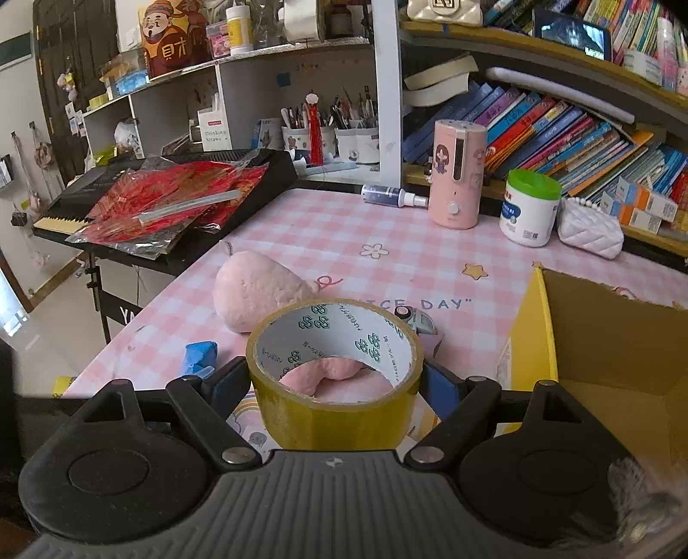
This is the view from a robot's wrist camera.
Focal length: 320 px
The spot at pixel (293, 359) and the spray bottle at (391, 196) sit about 44.5 centimeters from each other.
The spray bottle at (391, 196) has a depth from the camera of 54.5 centimeters.
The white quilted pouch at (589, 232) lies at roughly 39.2 centimeters from the camera.
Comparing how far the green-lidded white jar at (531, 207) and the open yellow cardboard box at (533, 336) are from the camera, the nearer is the open yellow cardboard box.
